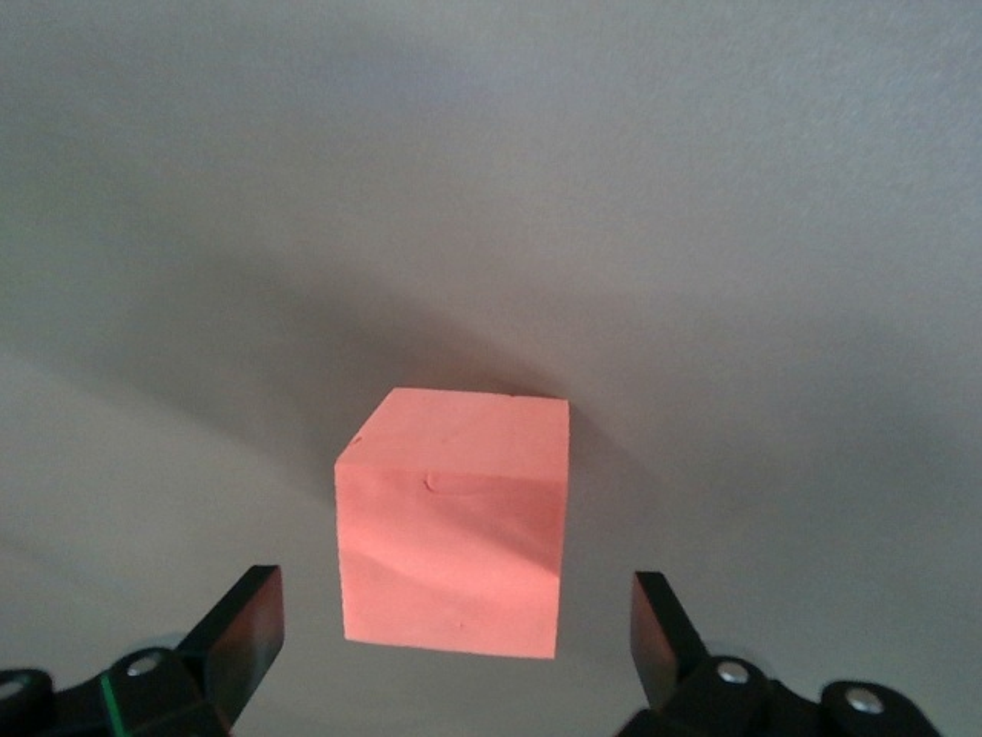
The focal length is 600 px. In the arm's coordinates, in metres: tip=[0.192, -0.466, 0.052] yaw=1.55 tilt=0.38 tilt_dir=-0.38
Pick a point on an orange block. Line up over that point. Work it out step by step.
Orange block: at (456, 524)
Where the gripper would land: (458, 600)
Error right in the image ≈ 0.001 m
Error up in the image ≈ 0.026 m
Image right, in the arm's axes = (cos(yaw), sin(yaw)) = (cos(1.55), sin(1.55)) = (0.021, 1.000)
Image up, in the arm's axes = (-sin(yaw), cos(yaw)) = (-1.000, 0.021)
Move = error right * image right + error up * image up = 0.001 * (0.021, 1.000) + 0.026 * (-1.000, 0.021) = (-0.026, 0.002) m
Goal = tip + move = (0.192, -0.466) + (-0.026, 0.002) = (0.166, -0.464) m
Length of the move = sqrt((-0.026)^2 + 0.002^2) = 0.026 m
Lined up already (within 0.02 m)? 0.026 >= 0.02, so no
